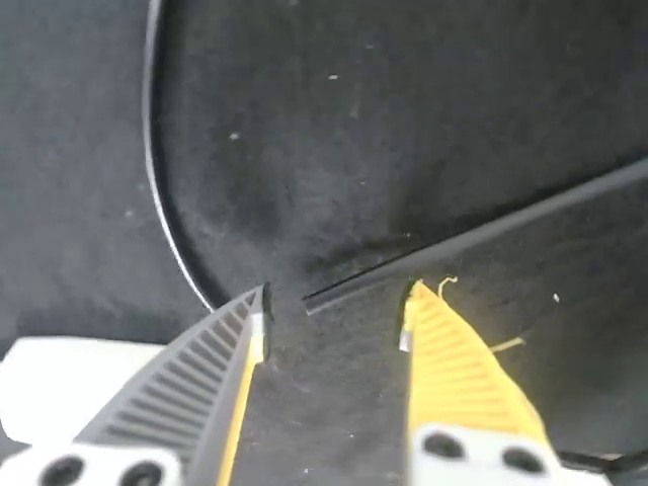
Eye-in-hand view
Please tell me the depth of point (365, 191) as seen from the camera. [inches] No need to be exact. Return JSON. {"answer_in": 5}
How far off is point (120, 249) from whoever took this picture in inches? No need to be exact. Return JSON. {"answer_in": 5}
Which has more distance from the camera: point (540, 350) or point (279, 216)? Return JSON. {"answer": "point (540, 350)"}
how far away is point (21, 173) from point (279, 216)
[inches] No need to be exact. Return JSON. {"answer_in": 3}
depth of point (313, 146)
[inches] No need to be exact. Return JSON. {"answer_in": 5}
farther from camera: point (529, 258) than point (21, 173)? Return JSON. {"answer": true}
Point (120, 249) from point (365, 191), distance in inches? No need to be exact. Return JSON. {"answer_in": 3}
